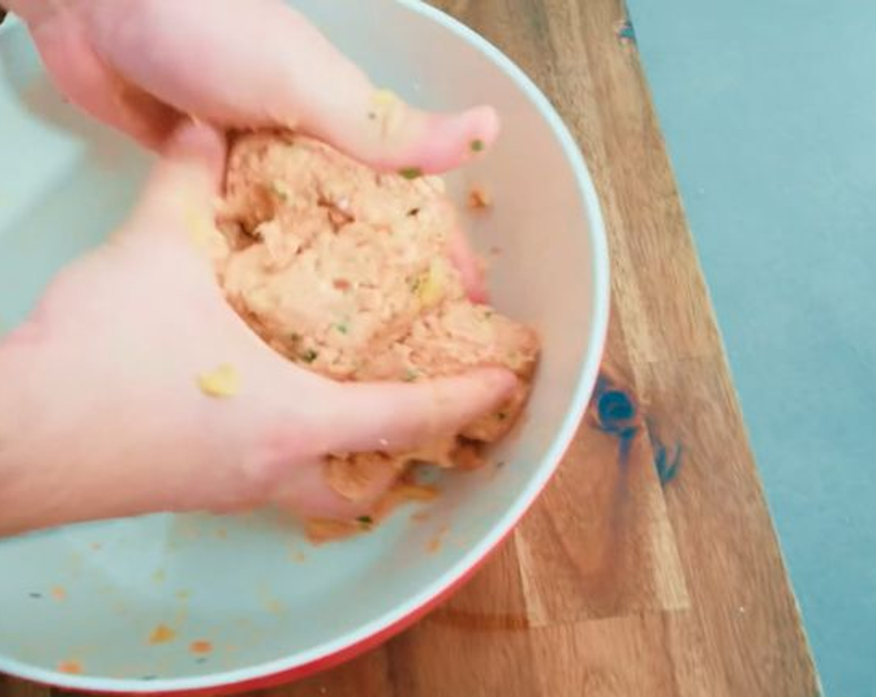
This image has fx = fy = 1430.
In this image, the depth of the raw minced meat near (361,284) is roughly 48.2 cm.
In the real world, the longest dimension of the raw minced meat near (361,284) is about 13.5 cm.
